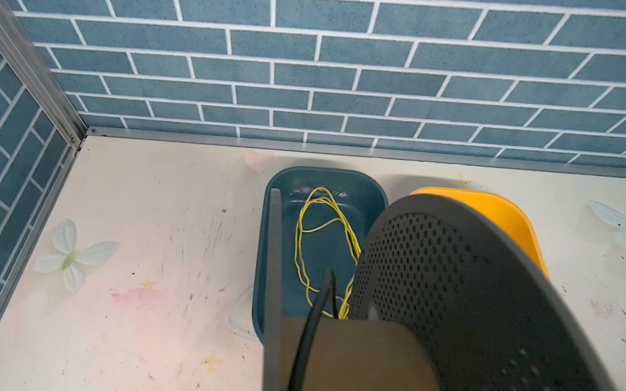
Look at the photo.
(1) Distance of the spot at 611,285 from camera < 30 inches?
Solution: Yes.
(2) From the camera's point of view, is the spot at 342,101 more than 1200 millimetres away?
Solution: No.
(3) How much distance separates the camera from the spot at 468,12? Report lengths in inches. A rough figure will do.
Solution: 17 inches.
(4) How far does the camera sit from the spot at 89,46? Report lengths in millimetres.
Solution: 440 millimetres.
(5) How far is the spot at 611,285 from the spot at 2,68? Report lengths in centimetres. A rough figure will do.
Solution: 91 centimetres.
